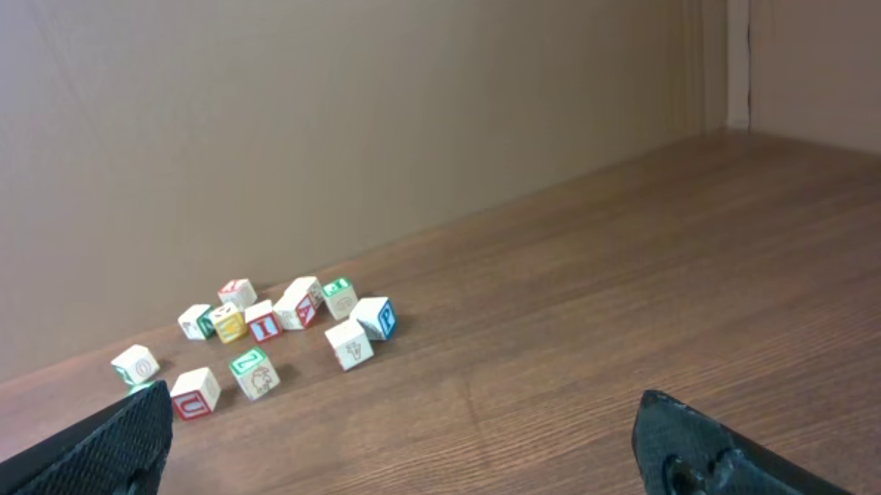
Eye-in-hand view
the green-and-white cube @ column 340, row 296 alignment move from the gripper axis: 6.8 centimetres left; 19.4 centimetres down
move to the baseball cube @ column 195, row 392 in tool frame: 18.5 centimetres left; 22.9 centimetres down; 25.4 centimetres forward
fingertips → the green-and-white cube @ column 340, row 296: 41.5 centimetres
